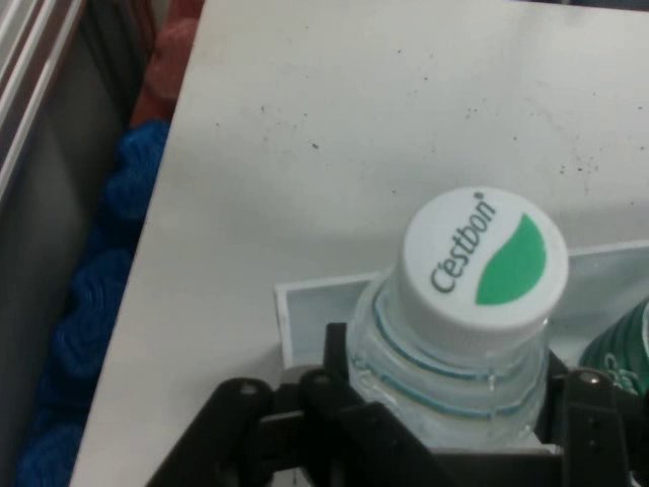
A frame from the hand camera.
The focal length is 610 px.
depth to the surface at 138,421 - 12 in
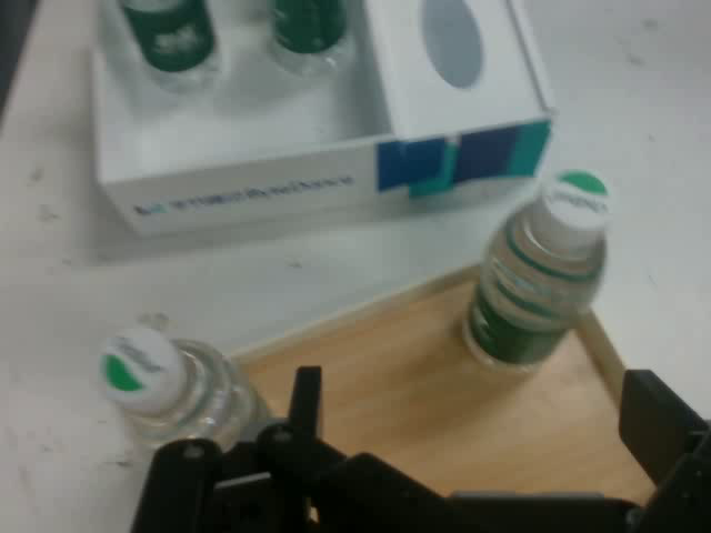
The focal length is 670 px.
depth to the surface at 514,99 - 18 in
